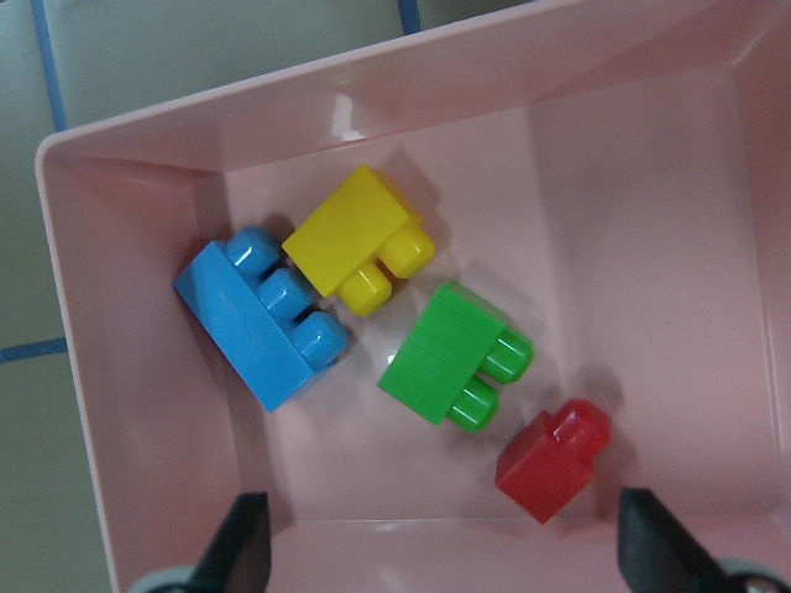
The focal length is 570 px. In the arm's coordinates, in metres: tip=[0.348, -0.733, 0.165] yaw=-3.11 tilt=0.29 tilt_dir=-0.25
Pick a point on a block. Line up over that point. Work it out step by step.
Block: pixel (251, 303)
Spot straight below the gripper: (499, 399)
Error right in the image ≈ -0.132 m
Error up in the image ≈ 0.051 m
Image right, in the arm's axes = (cos(yaw), sin(yaw)) = (cos(-3.11), sin(-3.11)) = (-1.000, -0.032)
Image up, in the arm's axes = (-sin(yaw), cos(yaw)) = (0.032, -1.000)
Move = error right × image right + error up × image up = -0.132 × (-1.000, -0.032) + 0.051 × (0.032, -1.000) = (0.134, -0.047) m
Target = tip + move = (0.348, -0.733) + (0.134, -0.047) = (0.482, -0.780) m
Distance to move = √(0.134² + (-0.047)²) = 0.142 m
Lined up before the move (within 0.02 m)? 0.142 ≥ 0.02, so no
